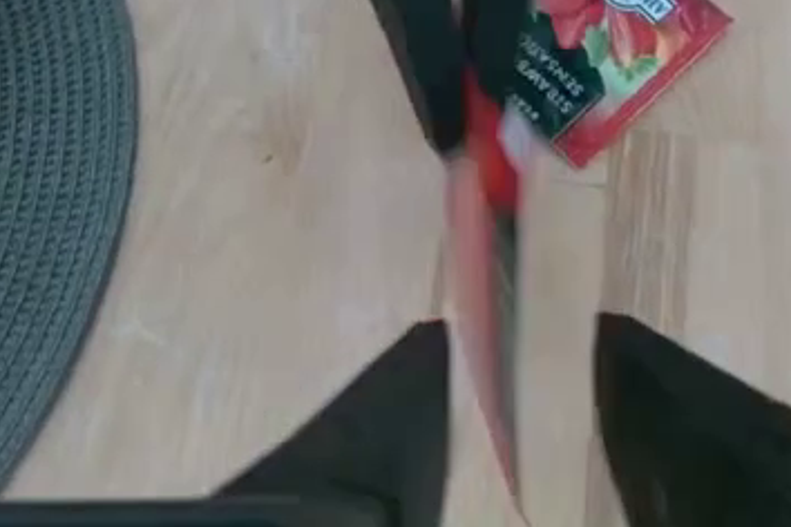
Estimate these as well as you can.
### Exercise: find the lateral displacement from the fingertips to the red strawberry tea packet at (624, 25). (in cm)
4.5 to the right

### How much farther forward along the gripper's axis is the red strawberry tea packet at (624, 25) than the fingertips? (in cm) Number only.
13.9

